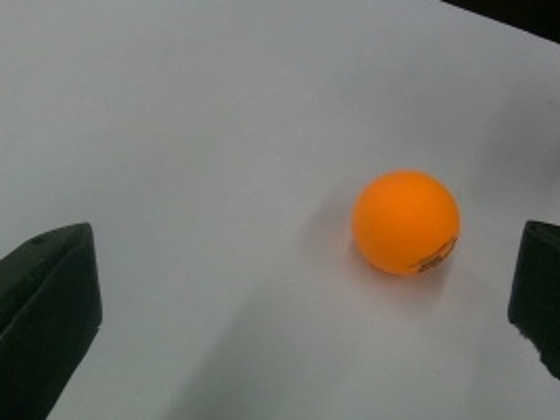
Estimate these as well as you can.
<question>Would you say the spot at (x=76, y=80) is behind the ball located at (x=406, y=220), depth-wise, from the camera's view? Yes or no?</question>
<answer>Yes</answer>
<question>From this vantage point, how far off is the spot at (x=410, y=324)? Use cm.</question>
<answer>17.5</answer>
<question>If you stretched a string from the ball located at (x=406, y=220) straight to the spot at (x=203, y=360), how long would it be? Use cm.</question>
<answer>8.6</answer>
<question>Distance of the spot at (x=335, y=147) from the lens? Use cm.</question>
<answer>23.4</answer>
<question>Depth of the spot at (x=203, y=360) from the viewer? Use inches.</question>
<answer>6.0</answer>
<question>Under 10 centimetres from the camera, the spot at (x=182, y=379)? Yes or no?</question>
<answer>No</answer>
